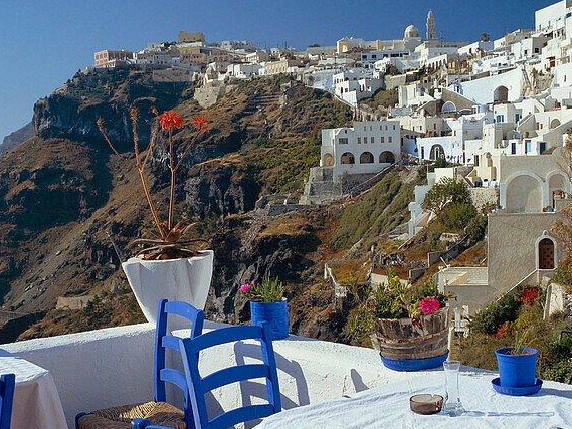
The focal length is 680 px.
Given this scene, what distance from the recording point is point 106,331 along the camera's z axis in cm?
357

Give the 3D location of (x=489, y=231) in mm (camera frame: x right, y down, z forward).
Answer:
(5267, 439, 17268)

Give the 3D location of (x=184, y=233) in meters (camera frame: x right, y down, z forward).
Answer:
(-0.55, 0.11, 3.80)

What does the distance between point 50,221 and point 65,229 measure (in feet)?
8.61

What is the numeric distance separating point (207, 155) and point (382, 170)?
21208mm

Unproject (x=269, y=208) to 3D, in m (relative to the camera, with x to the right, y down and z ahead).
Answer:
(-0.99, -0.37, 44.66)

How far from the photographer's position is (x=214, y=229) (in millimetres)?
46116

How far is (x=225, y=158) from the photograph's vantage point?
185 feet

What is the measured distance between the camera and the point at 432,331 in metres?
2.43

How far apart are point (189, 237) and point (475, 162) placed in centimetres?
2970

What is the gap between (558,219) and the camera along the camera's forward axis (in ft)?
54.4

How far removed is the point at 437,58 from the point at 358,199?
848 inches

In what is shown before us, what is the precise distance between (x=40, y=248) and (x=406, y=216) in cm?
2857

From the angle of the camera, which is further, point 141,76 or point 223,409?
point 141,76

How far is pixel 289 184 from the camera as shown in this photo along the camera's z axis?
48056 mm

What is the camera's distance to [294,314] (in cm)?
2671

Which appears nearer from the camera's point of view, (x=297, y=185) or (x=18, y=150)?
(x=297, y=185)

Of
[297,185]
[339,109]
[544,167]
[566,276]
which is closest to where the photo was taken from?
[566,276]

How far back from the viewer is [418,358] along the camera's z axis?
7.80 feet

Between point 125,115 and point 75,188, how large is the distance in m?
14.7

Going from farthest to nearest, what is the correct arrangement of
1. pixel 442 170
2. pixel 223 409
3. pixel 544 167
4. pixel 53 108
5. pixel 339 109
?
1. pixel 53 108
2. pixel 339 109
3. pixel 442 170
4. pixel 544 167
5. pixel 223 409

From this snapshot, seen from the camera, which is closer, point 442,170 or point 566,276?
point 566,276

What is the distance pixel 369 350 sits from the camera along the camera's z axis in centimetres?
281
